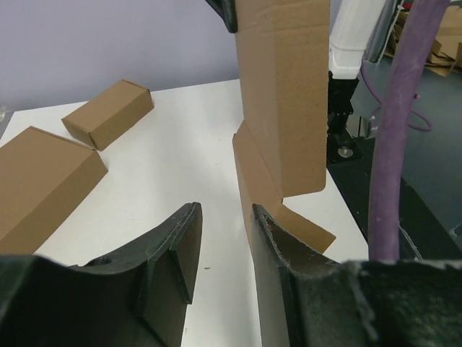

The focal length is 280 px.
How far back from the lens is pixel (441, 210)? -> 493mm
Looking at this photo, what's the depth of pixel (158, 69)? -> 765mm
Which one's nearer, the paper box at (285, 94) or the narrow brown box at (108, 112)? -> the paper box
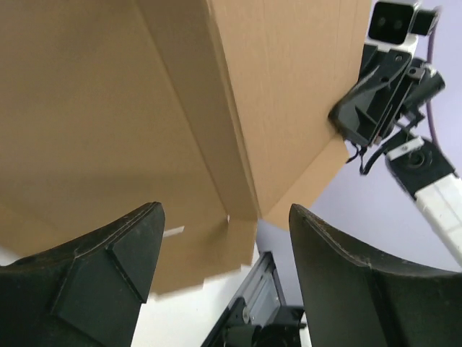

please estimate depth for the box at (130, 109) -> 156mm
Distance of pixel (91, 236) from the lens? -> 96mm
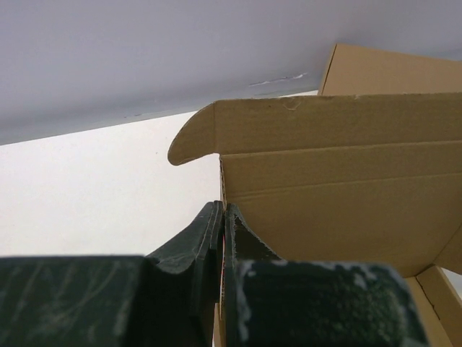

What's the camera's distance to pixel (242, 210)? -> 173mm
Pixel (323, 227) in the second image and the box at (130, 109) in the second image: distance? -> 118mm
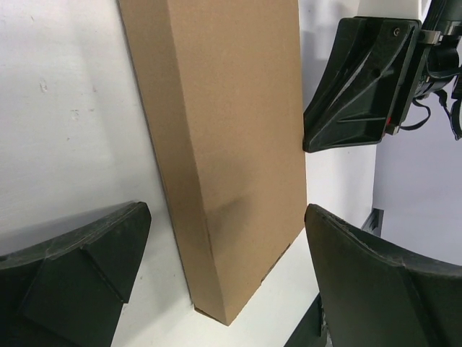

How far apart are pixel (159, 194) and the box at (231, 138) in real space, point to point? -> 53mm
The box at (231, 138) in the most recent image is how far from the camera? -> 159mm
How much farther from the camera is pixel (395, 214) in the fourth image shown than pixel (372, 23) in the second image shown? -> 392mm
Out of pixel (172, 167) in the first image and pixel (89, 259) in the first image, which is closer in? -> pixel (89, 259) in the first image
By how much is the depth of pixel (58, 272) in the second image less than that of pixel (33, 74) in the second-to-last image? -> 328mm
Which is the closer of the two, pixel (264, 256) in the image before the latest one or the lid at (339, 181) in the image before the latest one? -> pixel (264, 256) in the image before the latest one
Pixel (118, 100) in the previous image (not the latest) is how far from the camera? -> 455mm
